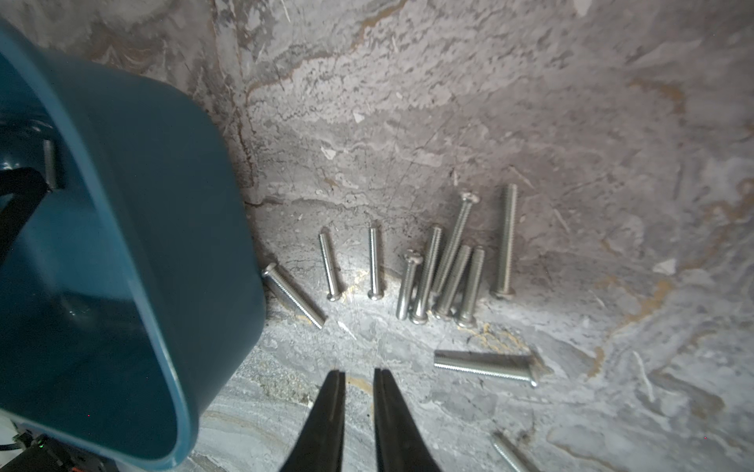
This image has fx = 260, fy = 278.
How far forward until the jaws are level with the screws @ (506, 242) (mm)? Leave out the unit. 29
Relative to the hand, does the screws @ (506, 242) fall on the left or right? right
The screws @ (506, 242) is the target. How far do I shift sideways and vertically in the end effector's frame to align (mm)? 56 to the right; 39 up
